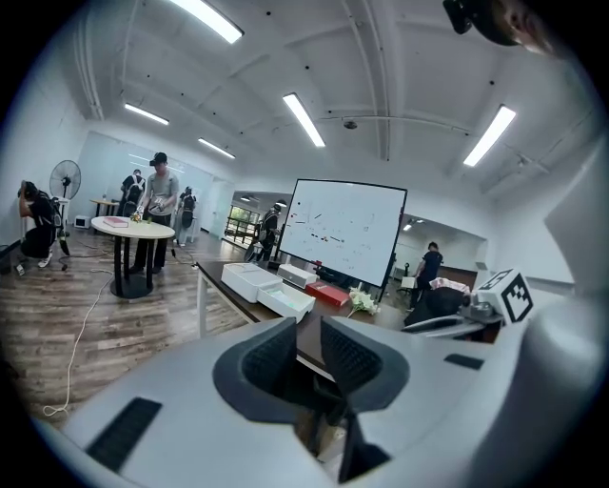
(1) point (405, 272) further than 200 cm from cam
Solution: yes
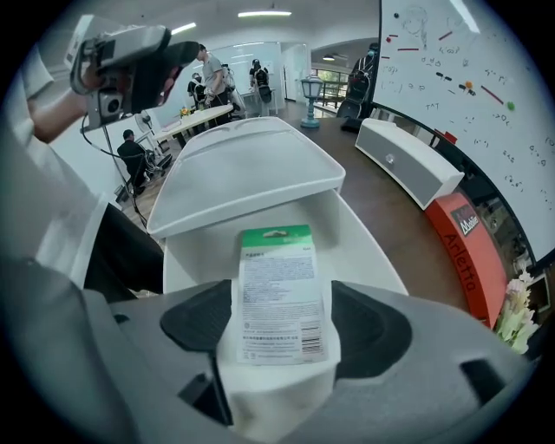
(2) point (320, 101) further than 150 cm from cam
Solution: yes
